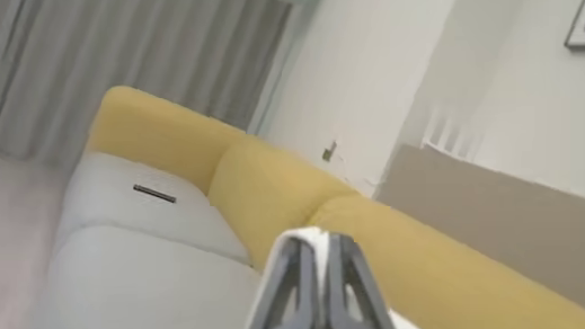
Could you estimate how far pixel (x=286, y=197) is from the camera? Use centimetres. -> 189.3 cm
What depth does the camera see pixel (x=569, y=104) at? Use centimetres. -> 169.4 cm
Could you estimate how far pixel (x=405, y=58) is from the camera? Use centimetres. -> 216.3 cm
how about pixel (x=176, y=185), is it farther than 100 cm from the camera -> Yes
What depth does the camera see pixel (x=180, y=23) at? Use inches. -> 143.2 in
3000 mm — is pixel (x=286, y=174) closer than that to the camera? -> Yes
